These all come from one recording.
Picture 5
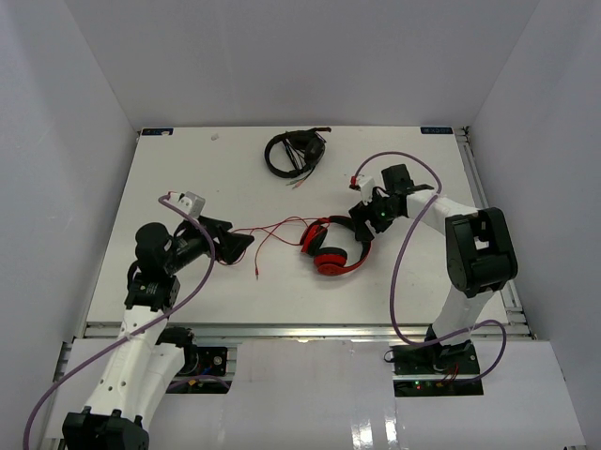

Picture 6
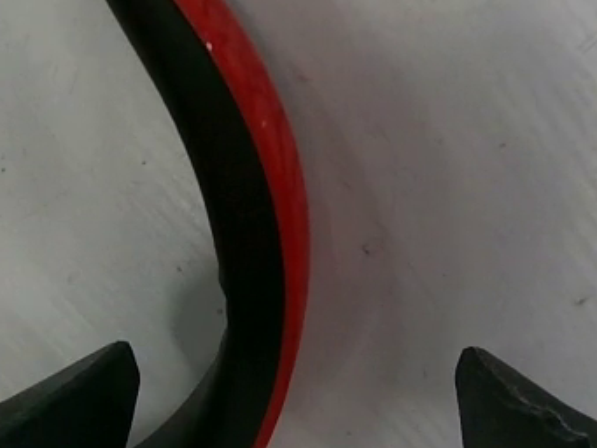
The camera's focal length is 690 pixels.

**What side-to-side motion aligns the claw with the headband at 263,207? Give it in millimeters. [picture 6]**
Best guess: 4 mm left.

